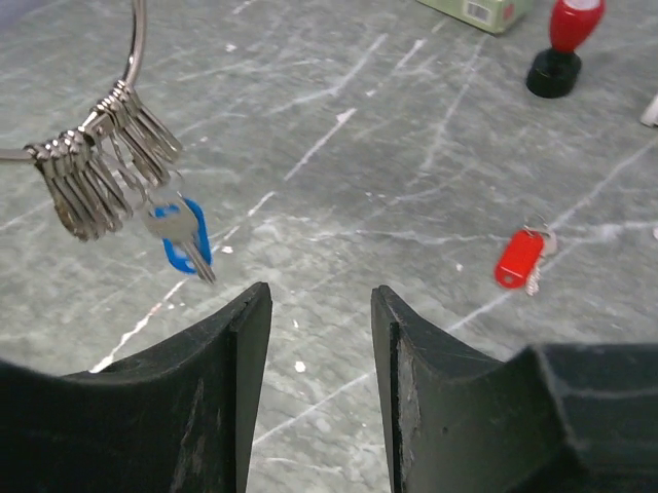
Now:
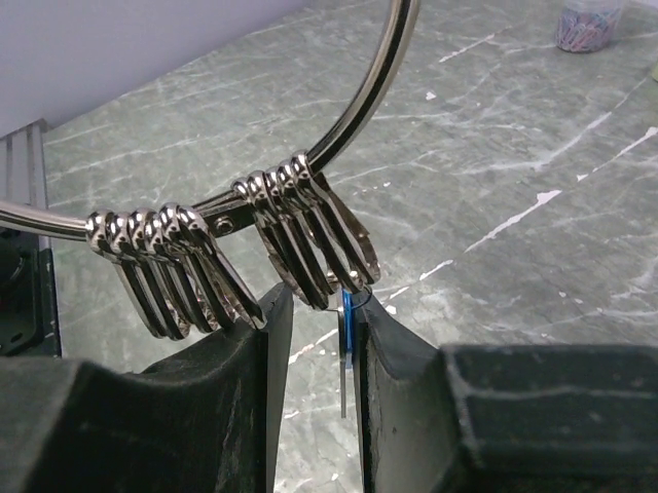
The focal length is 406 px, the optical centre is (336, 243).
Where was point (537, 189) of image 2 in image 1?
[336, 112]
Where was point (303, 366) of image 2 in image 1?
[156, 325]
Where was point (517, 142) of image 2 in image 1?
[314, 74]
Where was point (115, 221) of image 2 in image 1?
moved
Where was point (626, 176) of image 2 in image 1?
[404, 84]
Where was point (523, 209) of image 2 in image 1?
[327, 131]
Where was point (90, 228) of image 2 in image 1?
moved
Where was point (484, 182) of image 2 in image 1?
[291, 116]
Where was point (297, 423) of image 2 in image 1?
hidden
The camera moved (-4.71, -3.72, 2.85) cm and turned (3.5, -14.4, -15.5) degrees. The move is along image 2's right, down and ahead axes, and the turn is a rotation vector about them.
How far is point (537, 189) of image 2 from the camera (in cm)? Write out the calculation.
Match in image 1: (336, 112)
Lens distortion: small
Without the rotation = (336, 112) rotated by (-3.5, 14.4, 15.5) degrees = (471, 153)
Shift in x = 471 - 537 = -66 px
Pixels from centre = 471 - 336 = 135 px
Depth = (focal length * move right - pixels from centre * move ahead) / shift = (406 * (-4.71) - 135 * 2.85) / (-66) = (-1912.26 - 384.75) / (-66) = -2297.01 / (-66) = 34.8 cm
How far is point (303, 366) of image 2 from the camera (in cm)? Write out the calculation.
Match in image 1: (156, 325)
Lens distortion: small
Without the rotation = (156, 325) rotated by (-3.5, 14.4, 15.5) degrees = (249, 309)
Shift in y = 309 - 366 = -57 px
Pixels from centre = 309 - 243 = 66 px
Depth = (focal length * move down - pixels from centre * move ahead) / shift = (406 * (-3.72) - 66 * 2.85) / (-57) = (-1510.32 - 188.1) / (-57) = -1698.42 / (-57) = 29.8 cm
